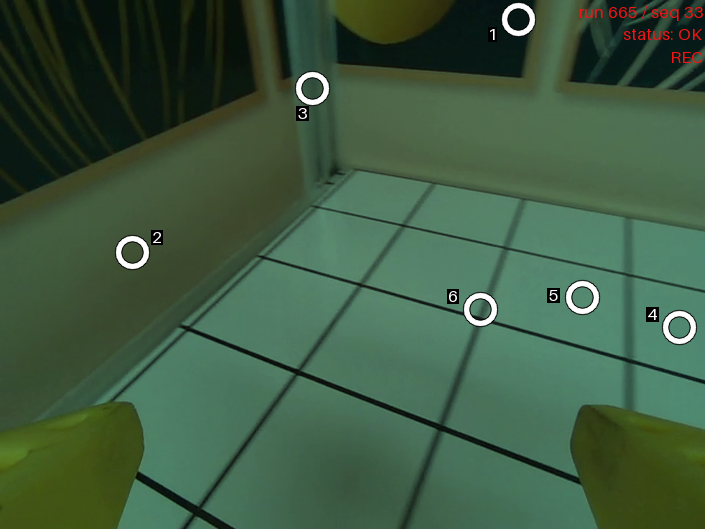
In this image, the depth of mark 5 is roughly 34 cm.
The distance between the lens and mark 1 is 41 cm.
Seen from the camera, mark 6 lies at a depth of 34 cm.
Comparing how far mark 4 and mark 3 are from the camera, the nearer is mark 4.
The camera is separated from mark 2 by 36 cm.
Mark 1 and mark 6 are 29 cm apart.
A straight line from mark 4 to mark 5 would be 7 cm long.
